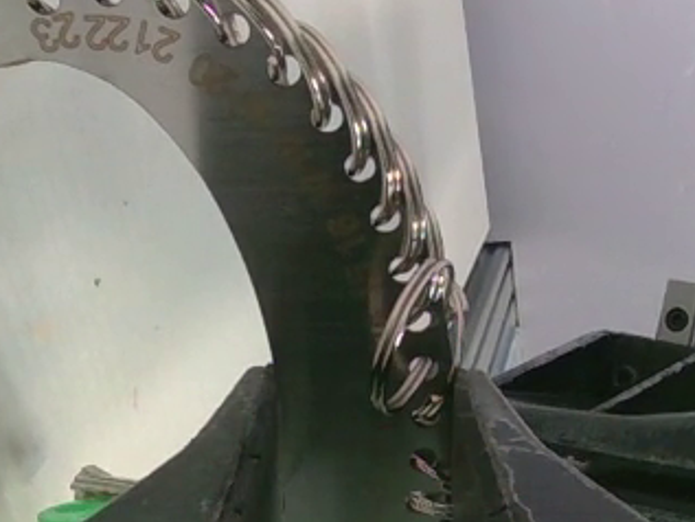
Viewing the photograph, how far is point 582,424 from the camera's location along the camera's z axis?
0.552 feet

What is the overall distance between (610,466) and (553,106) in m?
0.63

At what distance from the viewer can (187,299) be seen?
269 millimetres

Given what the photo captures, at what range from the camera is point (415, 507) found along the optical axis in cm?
13.7

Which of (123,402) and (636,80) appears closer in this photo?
(123,402)

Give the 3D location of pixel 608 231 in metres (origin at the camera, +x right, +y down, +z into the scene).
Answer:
(0.220, -0.025, 0.790)

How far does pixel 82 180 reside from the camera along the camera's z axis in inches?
8.79

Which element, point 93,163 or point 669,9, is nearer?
point 93,163

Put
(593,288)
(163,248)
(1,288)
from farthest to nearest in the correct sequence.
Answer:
(593,288), (163,248), (1,288)

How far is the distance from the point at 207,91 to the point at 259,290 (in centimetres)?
2.8

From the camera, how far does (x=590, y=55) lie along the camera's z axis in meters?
0.74

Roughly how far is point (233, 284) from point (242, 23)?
18.1cm

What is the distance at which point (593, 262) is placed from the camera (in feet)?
2.63

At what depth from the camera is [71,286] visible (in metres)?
0.22

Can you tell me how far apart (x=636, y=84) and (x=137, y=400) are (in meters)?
0.60

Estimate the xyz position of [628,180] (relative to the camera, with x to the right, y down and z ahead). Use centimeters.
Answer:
(23.1, -6.6, 77.0)

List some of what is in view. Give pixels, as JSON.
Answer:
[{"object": "keyring", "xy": [104, 18]}]

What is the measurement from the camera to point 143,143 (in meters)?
0.25
